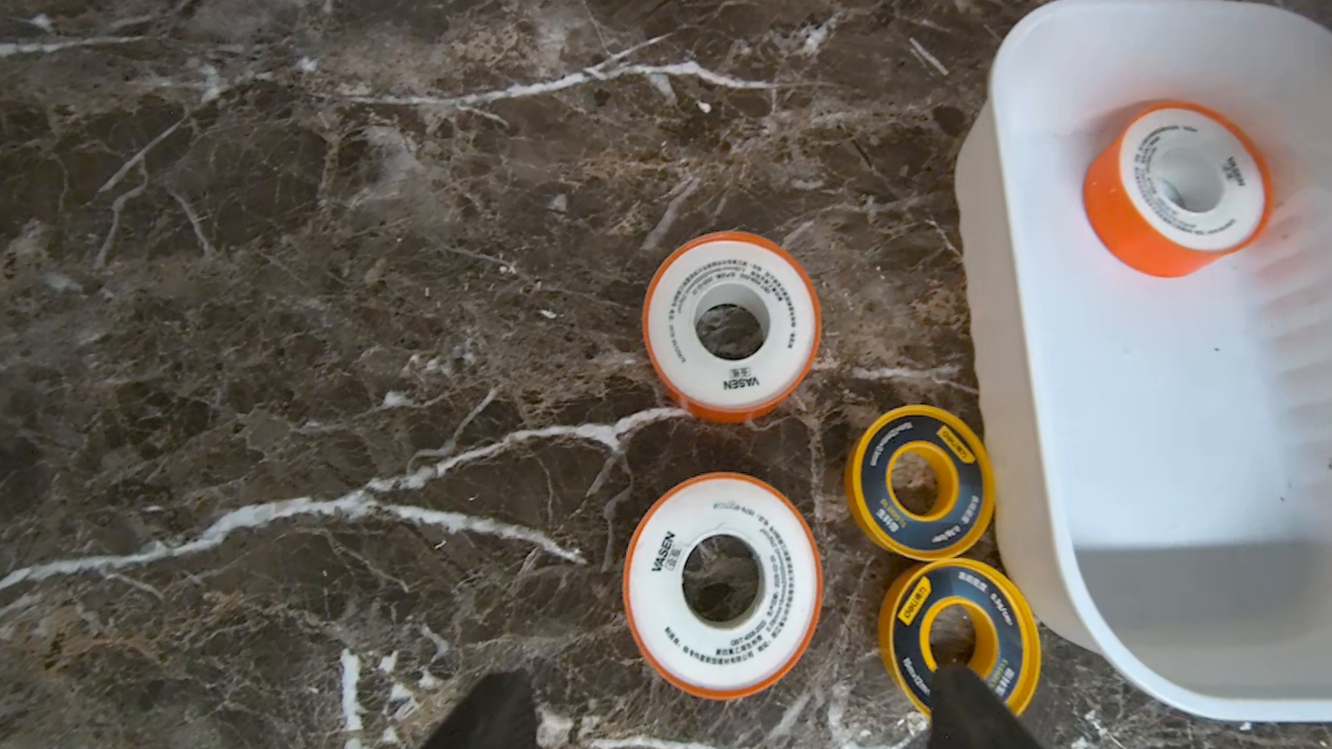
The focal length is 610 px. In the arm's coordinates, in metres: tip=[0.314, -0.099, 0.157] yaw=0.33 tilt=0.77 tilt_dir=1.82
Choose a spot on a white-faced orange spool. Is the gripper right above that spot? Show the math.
White-faced orange spool: at (721, 587)
Where the gripper would land: (700, 619)
Error right in the picture ≈ 0.009 m
Error up in the picture ≈ 0.008 m
Picture right, in the arm's axes = (cos(yaw), sin(yaw)) = (cos(0.33), sin(0.33)) = (0.946, 0.324)
Picture up, in the arm's axes = (-sin(yaw), cos(yaw)) = (-0.324, 0.946)
Move = error right × picture right + error up × picture up = 0.009 × (0.946, 0.324) + 0.008 × (-0.324, 0.946) = (0.006, 0.010) m
Target = tip + move = (0.314, -0.099) + (0.006, 0.010) = (0.320, -0.089) m
Distance to move = √(0.006² + 0.010²) = 0.012 m
Lined up (within 0.02 m)? 0.012 < 0.02, so yes
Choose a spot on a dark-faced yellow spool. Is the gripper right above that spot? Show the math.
Dark-faced yellow spool: at (963, 632)
Where the gripper would land: (700, 619)
Error right in the picture ≈ 0.104 m
Error up in the picture ≈ -0.008 m
Picture right, in the arm's axes = (cos(yaw), sin(yaw)) = (cos(0.33), sin(0.33)) = (0.946, 0.324)
Picture up, in the arm's axes = (-sin(yaw), cos(yaw)) = (-0.324, 0.946)
Move = error right × picture right + error up × picture up = 0.104 × (0.946, 0.324) + (-0.008) × (-0.324, 0.946) = (0.101, 0.026) m
Target = tip + move = (0.314, -0.099) + (0.101, 0.026) = (0.415, -0.073) m
Distance to move = √(0.101² + 0.026²) = 0.104 m
Lined up (within 0.02 m)? 0.104 ≥ 0.02, so no
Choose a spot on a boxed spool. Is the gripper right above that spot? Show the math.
Boxed spool: at (1176, 187)
Where the gripper would land: (700, 619)
Error right in the picture ≈ 0.212 m
Error up in the picture ≈ 0.165 m
Picture right, in the arm's axes = (cos(yaw), sin(yaw)) = (cos(0.33), sin(0.33)) = (0.946, 0.324)
Picture up, in the arm's axes = (-sin(yaw), cos(yaw)) = (-0.324, 0.946)
Move = error right × picture right + error up × picture up = 0.212 × (0.946, 0.324) + 0.165 × (-0.324, 0.946) = (0.147, 0.225) m
Target = tip + move = (0.314, -0.099) + (0.147, 0.225) = (0.461, 0.126) m
Distance to move = √(0.147² + 0.225²) = 0.269 m
Lined up (within 0.02 m)? 0.269 ≥ 0.02, so no
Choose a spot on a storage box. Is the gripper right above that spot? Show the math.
Storage box: at (1022, 391)
Where the gripper would land: (700, 619)
Error right in the picture ≈ 0.107 m
Error up in the picture ≈ 0.068 m
Picture right, in the arm's axes = (cos(yaw), sin(yaw)) = (cos(0.33), sin(0.33)) = (0.946, 0.324)
Picture up, in the arm's axes = (-sin(yaw), cos(yaw)) = (-0.324, 0.946)
Move = error right × picture right + error up × picture up = 0.107 × (0.946, 0.324) + 0.068 × (-0.324, 0.946) = (0.079, 0.099) m
Target = tip + move = (0.314, -0.099) + (0.079, 0.099) = (0.393, 0.000) m
Distance to move = √(0.079² + 0.099²) = 0.127 m
Lined up (within 0.02 m)? 0.127 ≥ 0.02, so no
